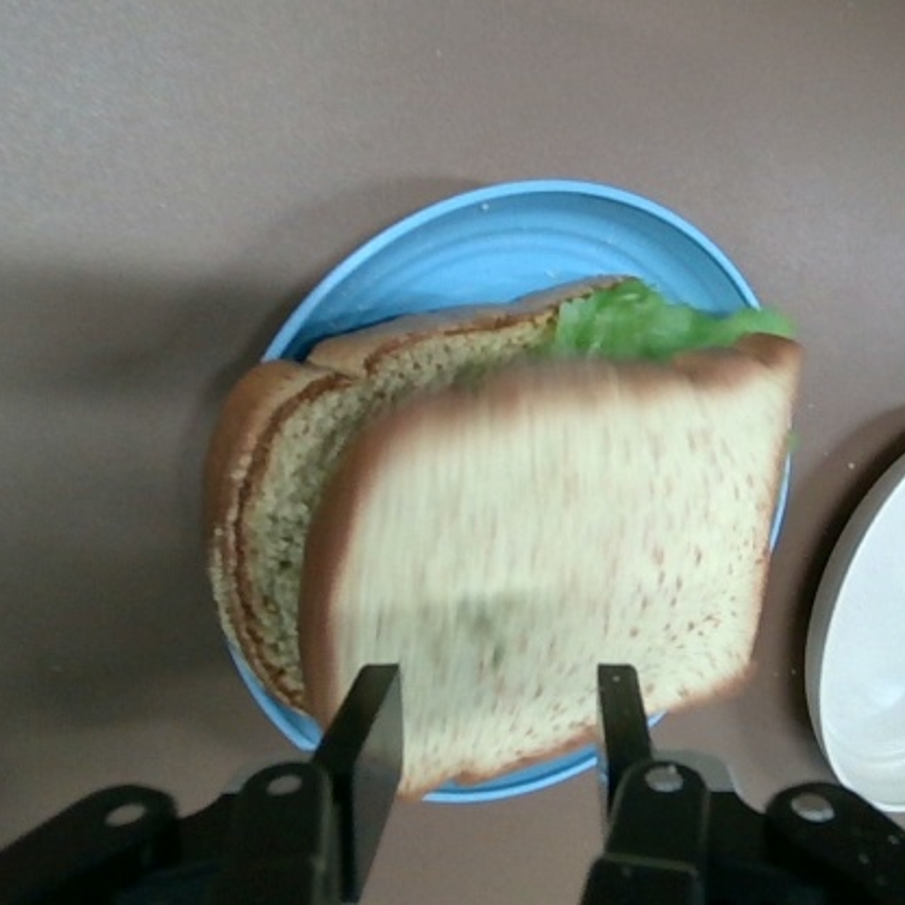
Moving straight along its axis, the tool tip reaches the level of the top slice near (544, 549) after 52 millimetres.
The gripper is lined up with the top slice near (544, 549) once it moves 9 millimetres to the right and 18 millimetres up.
